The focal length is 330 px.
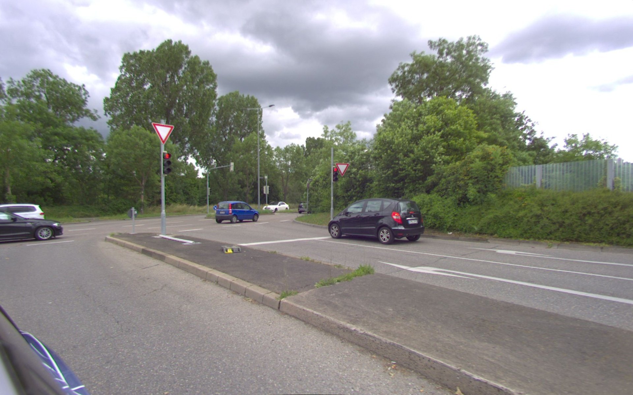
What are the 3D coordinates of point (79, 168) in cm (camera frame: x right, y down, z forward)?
(-3014, -353, 4278)

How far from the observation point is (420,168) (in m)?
15.3

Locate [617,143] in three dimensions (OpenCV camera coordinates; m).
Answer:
(10.15, -1.70, 10.92)

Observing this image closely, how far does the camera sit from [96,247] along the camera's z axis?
1069cm

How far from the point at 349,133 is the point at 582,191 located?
1485cm

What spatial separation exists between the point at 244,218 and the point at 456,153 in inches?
576

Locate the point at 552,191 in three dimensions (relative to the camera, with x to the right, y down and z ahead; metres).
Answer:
(7.83, -0.15, 10.68)

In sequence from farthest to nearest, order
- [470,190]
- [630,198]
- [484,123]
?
[484,123] → [470,190] → [630,198]

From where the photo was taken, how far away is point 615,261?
22.9 ft

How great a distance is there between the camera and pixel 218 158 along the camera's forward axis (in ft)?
212

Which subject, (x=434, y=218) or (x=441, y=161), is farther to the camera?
(x=441, y=161)

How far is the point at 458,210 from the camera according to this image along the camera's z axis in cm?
1309

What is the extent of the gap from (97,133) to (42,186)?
27.0 ft

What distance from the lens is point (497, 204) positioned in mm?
11875

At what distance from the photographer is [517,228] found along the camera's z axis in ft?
35.8

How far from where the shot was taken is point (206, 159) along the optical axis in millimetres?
65977

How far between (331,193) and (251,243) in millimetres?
11351

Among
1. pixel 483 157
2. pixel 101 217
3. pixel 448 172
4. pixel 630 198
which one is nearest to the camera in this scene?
pixel 630 198

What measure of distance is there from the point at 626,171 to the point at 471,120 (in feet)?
20.2

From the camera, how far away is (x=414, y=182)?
16.2 meters

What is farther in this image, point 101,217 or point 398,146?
point 101,217

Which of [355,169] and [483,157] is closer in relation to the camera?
[483,157]

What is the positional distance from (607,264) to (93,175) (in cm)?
4218
